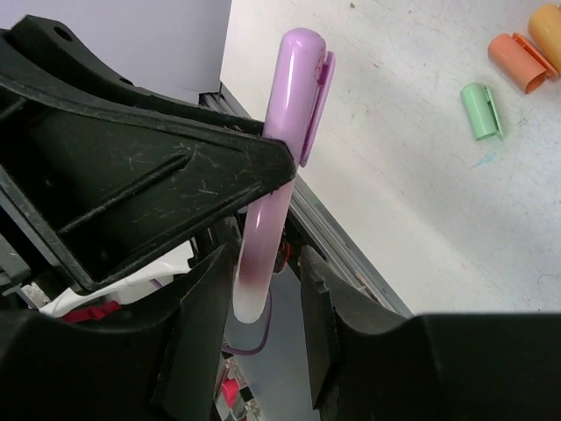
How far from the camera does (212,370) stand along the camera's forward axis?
10.6 centimetres

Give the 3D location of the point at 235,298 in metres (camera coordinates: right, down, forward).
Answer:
(-0.020, 0.036, 0.149)

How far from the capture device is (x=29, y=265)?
0.374 feet

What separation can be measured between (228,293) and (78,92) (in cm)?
8.7

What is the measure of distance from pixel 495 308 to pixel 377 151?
17.7 centimetres

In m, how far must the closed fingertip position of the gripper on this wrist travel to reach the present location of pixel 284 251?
0.369

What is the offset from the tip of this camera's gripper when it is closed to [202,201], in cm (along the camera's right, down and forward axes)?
(-2.1, -2.2, -3.1)

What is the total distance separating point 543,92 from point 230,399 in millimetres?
901

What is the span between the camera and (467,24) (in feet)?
0.835

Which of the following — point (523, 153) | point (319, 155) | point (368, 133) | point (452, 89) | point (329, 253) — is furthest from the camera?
point (329, 253)

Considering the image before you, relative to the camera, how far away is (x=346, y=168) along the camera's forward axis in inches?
15.44

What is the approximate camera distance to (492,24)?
0.241 m

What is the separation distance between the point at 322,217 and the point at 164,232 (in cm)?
34.2

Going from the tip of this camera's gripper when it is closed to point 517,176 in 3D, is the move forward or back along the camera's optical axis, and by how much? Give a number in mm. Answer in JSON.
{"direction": "forward", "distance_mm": 98}

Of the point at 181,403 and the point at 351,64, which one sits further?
the point at 351,64

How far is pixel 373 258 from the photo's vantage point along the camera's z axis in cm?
38.6

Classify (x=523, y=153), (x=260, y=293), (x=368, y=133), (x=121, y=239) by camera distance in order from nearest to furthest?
1. (x=121, y=239)
2. (x=260, y=293)
3. (x=523, y=153)
4. (x=368, y=133)

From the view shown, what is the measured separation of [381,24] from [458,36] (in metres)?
0.079

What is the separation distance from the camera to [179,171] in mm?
116

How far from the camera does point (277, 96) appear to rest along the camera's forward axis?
11.2 cm

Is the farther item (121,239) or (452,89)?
(452,89)

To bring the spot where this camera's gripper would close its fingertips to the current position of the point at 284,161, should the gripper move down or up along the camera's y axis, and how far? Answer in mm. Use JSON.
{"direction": "up", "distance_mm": 34}

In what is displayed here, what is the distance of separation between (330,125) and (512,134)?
19.5cm

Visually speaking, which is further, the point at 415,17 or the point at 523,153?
the point at 415,17

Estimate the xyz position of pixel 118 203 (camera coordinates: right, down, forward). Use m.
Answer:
(-0.057, -0.004, 0.119)

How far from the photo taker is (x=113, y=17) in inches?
19.70

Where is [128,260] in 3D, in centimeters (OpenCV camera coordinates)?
(-5.5, 1.6, 12.2)
